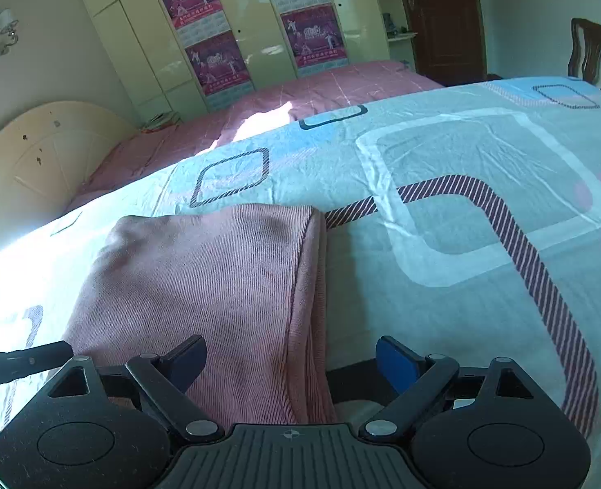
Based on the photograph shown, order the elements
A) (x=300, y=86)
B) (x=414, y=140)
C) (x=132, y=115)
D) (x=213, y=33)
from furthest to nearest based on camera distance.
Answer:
(x=132, y=115)
(x=213, y=33)
(x=300, y=86)
(x=414, y=140)

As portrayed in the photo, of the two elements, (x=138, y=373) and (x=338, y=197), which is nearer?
(x=138, y=373)

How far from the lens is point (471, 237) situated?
211mm

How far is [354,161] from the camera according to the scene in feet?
1.06

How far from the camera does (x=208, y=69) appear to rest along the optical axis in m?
2.00

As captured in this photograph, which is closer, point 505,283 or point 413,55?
point 505,283

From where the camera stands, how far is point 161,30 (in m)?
1.71

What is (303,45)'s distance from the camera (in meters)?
1.92

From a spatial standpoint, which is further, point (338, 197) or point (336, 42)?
point (336, 42)

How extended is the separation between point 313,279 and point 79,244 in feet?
1.42

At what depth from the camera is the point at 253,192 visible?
1.130 feet

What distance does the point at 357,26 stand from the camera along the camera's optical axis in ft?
6.00

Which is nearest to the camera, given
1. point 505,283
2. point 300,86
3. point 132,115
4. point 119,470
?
point 119,470

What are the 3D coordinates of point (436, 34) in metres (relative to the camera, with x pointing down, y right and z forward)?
(-1.975, 1.266, 2.140)

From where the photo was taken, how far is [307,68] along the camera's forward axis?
6.719 feet

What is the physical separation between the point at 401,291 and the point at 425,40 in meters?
2.97

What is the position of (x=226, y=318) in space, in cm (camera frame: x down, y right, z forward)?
(5.0, -5.1, 20.0)

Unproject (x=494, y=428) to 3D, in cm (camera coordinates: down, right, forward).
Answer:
(3.9, 4.3, 4.7)

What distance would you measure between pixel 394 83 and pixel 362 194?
108.2 cm

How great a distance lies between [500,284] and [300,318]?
0.456 ft

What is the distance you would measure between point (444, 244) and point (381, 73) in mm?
1404

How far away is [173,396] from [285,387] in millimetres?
93

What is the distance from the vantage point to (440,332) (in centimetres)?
17.0
